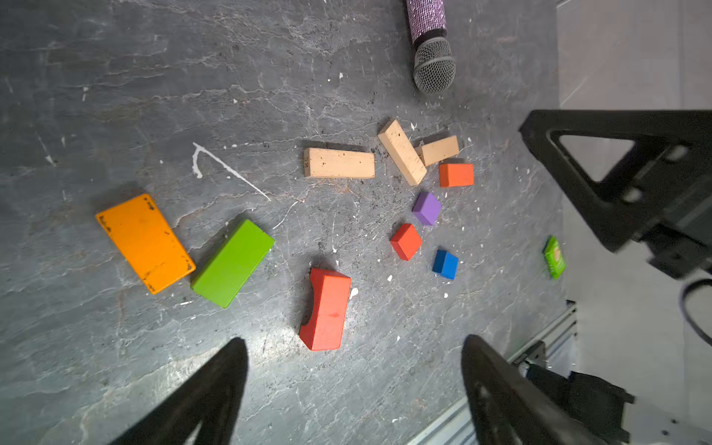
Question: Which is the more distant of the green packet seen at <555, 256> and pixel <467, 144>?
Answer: That's the green packet seen at <555, 256>.

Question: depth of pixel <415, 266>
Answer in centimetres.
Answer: It's 32.4 centimetres away.

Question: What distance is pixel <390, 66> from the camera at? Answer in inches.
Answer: 11.8 inches.

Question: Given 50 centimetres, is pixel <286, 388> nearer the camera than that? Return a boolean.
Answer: True

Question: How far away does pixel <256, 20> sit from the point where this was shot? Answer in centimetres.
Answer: Roughly 21.6 centimetres from the viewpoint.

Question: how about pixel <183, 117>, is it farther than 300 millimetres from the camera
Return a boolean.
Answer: False

